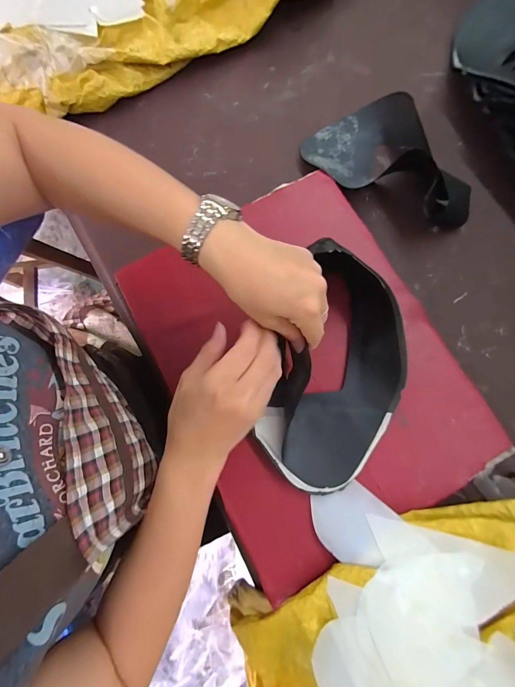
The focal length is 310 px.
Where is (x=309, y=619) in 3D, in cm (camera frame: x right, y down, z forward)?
(4.9, 26.2, 29.0)

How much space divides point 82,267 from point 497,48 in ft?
3.508

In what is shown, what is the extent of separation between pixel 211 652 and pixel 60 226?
4.918 ft

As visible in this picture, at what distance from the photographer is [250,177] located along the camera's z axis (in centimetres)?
41.1

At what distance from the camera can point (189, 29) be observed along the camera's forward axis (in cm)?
43.5

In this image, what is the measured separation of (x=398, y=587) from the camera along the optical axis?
0.922 feet

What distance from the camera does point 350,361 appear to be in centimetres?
34.7

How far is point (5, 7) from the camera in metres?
0.422

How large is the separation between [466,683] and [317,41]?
767 millimetres

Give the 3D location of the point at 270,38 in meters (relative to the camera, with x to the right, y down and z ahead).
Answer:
(0.020, -0.444, 0.447)

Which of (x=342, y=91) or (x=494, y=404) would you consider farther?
(x=342, y=91)

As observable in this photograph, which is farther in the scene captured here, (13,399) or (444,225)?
(444,225)

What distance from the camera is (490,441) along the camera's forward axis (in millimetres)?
332

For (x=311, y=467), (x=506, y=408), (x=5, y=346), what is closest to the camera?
(x=5, y=346)

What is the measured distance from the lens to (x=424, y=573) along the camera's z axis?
0.923ft

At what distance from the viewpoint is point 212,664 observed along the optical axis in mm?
877

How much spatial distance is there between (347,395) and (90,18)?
0.581 meters

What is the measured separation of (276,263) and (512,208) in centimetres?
36.7

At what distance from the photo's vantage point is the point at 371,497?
0.313m

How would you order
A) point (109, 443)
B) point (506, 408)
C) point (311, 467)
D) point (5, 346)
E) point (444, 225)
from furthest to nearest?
point (444, 225), point (506, 408), point (311, 467), point (109, 443), point (5, 346)

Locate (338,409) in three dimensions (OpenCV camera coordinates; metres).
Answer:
(0.089, 0.073, 0.336)

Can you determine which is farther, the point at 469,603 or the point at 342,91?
the point at 342,91

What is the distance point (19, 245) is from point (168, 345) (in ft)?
1.589
